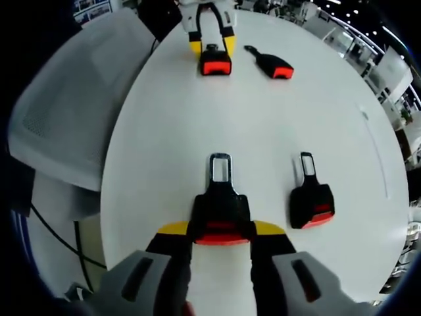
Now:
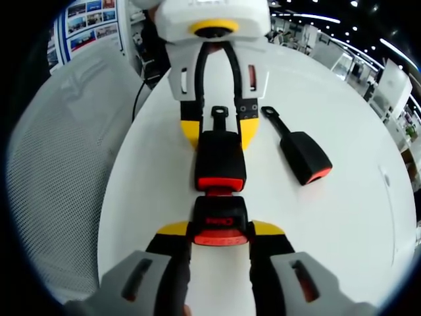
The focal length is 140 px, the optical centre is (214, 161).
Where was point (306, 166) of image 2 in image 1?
[271, 66]
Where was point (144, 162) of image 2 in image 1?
[163, 71]
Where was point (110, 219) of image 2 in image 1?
[135, 102]
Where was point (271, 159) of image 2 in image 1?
[249, 67]
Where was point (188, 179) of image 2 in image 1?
[195, 73]
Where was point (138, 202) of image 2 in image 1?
[160, 87]
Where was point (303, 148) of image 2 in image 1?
[270, 59]
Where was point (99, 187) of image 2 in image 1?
[123, 96]
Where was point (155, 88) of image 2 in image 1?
[163, 42]
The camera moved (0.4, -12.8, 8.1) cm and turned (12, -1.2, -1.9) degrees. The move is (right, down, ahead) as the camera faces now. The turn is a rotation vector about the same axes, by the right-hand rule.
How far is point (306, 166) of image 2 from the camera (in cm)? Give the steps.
Match in image 1: (271, 66)
Lens distortion: too large to triangulate
Depth by eye ≈ 13.4 cm
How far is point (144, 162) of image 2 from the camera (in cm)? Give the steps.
Match in image 1: (163, 71)
Lens distortion: too large to triangulate
Depth by eye ≈ 16.6 cm
